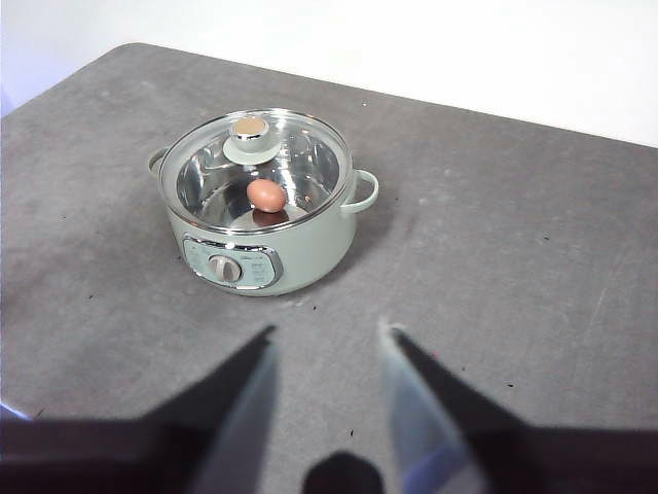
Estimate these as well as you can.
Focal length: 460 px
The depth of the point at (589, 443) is 5.7 cm.
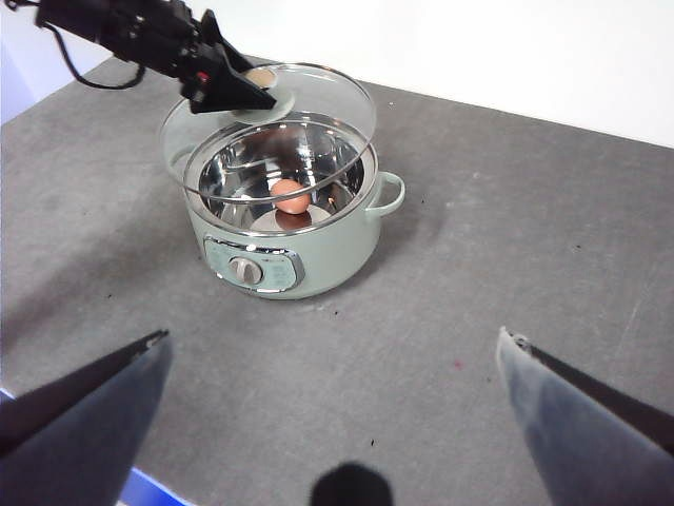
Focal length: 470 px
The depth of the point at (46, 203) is 73.8 cm.
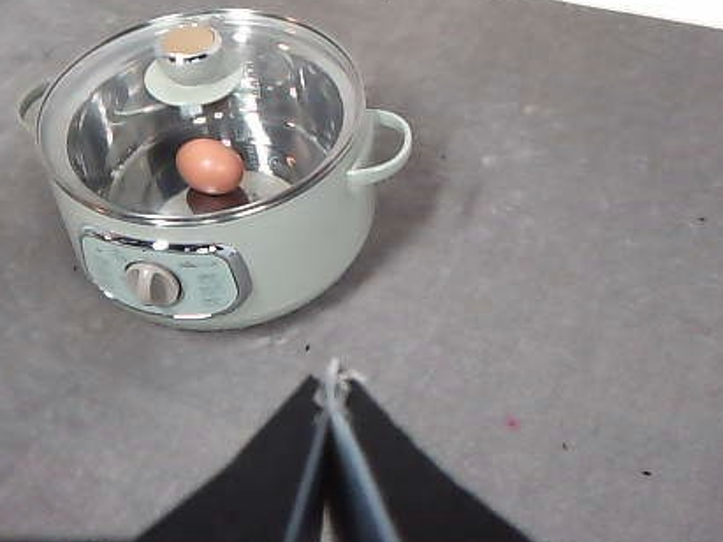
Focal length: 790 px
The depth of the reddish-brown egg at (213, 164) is 60.6 cm.
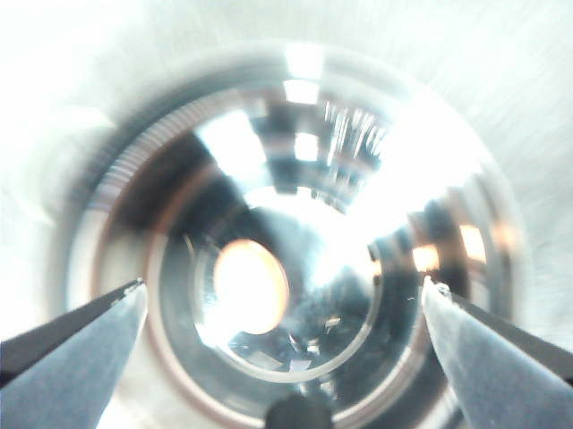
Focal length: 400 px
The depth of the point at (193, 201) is 27.6 cm.
